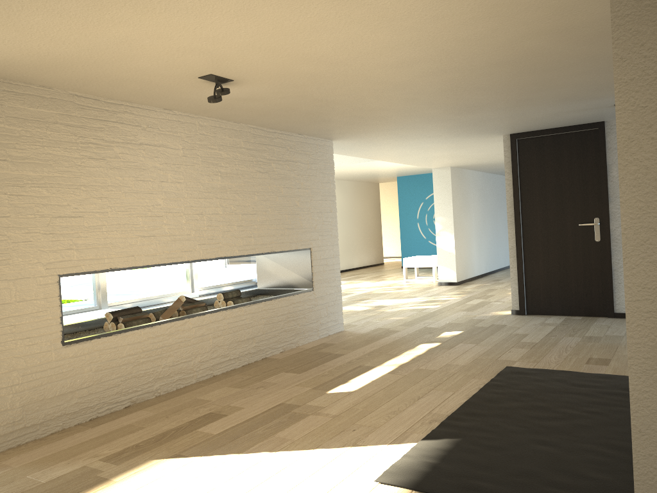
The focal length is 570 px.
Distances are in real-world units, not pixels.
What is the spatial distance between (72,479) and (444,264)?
7.57 meters

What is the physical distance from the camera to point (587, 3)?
2.44m

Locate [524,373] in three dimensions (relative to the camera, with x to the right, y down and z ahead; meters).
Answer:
(1.31, 0.90, 3.80)

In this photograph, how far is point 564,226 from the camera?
5.89 metres

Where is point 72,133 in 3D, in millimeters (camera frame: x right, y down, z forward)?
(-1509, -625, 3358)

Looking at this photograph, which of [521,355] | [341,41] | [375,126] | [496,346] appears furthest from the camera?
[375,126]

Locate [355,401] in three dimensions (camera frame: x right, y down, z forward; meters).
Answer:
(0.17, 0.98, 3.45)

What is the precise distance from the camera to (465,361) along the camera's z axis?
4260 millimetres

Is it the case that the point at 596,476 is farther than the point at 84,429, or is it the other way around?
the point at 84,429

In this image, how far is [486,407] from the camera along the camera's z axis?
3.15 m

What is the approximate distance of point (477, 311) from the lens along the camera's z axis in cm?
656

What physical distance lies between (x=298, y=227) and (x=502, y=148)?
3424 millimetres

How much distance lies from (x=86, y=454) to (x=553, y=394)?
2573mm

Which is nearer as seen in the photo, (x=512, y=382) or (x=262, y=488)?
(x=262, y=488)

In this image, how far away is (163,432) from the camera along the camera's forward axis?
10.1ft

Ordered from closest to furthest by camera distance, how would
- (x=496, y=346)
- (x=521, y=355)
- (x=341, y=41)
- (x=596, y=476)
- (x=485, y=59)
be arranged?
(x=596, y=476)
(x=341, y=41)
(x=485, y=59)
(x=521, y=355)
(x=496, y=346)

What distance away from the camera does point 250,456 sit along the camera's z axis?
2697mm

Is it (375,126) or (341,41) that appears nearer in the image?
(341,41)

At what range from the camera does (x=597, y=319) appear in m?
5.65

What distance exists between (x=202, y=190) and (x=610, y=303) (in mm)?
4123

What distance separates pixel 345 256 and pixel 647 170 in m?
12.5

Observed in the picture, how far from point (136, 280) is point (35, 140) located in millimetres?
5886

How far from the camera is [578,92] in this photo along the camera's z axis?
4226mm
